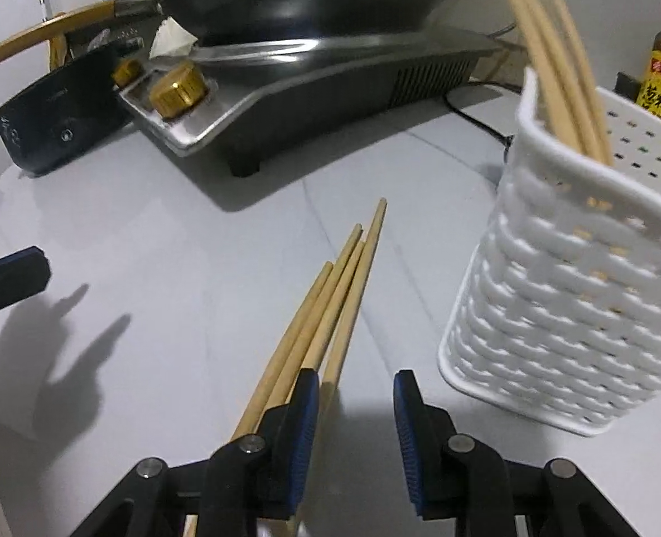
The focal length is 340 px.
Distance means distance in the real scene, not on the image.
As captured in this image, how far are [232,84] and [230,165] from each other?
0.222 ft

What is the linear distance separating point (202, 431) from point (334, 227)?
0.141 meters

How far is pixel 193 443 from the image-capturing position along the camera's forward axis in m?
0.129

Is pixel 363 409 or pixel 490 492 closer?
pixel 490 492

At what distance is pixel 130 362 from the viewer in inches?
6.17

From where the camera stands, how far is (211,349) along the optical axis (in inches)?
6.33

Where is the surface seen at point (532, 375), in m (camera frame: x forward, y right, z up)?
(0.107, 0.075, -0.039)

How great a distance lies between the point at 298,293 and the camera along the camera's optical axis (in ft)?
0.594

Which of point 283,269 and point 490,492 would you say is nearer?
point 490,492

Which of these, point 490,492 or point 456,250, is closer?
point 490,492

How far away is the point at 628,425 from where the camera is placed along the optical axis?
0.111m

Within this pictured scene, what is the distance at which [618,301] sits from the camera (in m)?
0.066

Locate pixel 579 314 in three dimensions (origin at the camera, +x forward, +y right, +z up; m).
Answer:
(0.077, 0.070, -0.012)

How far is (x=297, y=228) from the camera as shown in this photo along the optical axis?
21.5cm

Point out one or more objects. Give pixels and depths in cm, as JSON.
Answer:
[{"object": "white perforated utensil holder", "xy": [605, 272], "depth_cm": 6.4}, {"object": "pale grey countertop", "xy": [181, 272], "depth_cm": 19.6}, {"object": "induction cooker", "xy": [293, 100], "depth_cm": 21.2}]

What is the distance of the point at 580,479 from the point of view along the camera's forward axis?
5.4 cm

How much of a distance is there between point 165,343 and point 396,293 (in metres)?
0.127
